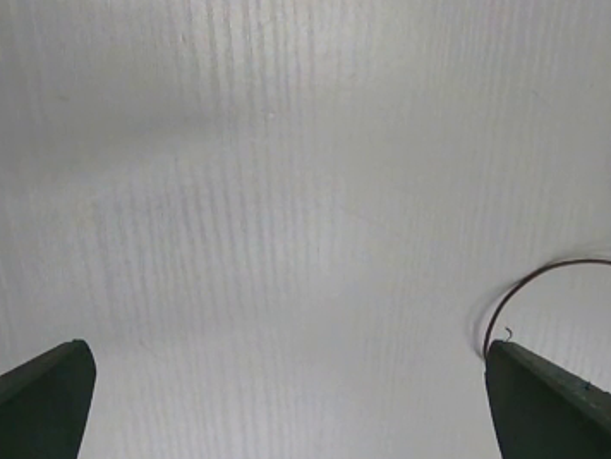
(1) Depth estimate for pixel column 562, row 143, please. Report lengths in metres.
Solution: about 0.260 m
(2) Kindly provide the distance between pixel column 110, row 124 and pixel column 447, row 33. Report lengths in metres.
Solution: about 0.112 m
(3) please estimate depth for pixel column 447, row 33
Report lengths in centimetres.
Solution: about 22.5 cm
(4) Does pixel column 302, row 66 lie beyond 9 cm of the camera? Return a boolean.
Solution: true
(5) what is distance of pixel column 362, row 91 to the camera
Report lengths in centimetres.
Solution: about 22.1 cm
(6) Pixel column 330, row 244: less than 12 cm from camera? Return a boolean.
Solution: false
